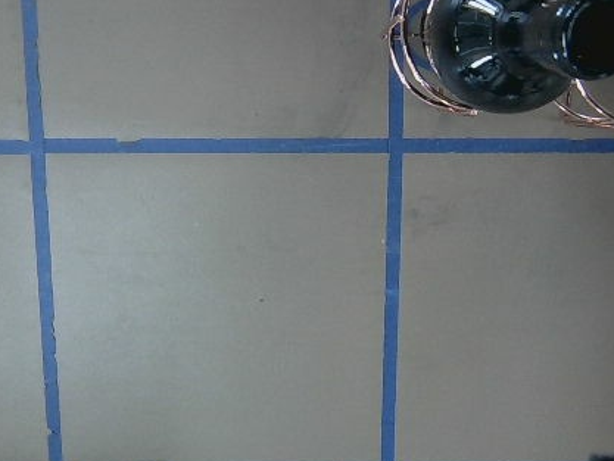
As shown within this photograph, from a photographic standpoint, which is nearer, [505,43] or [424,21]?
[505,43]

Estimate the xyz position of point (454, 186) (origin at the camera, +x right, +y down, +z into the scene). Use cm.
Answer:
(10.2, -3.0, 46.6)

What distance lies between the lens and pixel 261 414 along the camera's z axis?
50.0 cm

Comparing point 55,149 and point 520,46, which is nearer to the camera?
point 520,46

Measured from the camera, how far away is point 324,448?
0.504m

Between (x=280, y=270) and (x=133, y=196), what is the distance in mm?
113

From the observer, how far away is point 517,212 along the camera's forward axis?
46.8cm

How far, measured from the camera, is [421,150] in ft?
1.515

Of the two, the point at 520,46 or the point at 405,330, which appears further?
the point at 405,330

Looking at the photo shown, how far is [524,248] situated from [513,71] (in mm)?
219

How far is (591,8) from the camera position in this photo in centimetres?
20.2

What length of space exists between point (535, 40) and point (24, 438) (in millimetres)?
454

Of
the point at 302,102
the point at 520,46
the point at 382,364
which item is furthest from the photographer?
the point at 382,364

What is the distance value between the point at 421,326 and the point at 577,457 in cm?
15.6

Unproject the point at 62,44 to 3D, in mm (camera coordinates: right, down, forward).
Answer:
(-162, -123, 455)

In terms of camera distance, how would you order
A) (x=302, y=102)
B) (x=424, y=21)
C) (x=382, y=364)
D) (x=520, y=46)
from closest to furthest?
1. (x=520, y=46)
2. (x=424, y=21)
3. (x=302, y=102)
4. (x=382, y=364)

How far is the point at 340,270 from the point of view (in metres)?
0.479

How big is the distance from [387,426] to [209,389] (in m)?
0.133

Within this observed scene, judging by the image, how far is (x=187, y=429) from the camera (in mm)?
503

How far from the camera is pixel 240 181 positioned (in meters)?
0.469

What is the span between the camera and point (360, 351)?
1.605 ft

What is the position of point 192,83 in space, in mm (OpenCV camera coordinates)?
(-77, -99, 457)

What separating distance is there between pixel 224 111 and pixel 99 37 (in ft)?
0.311
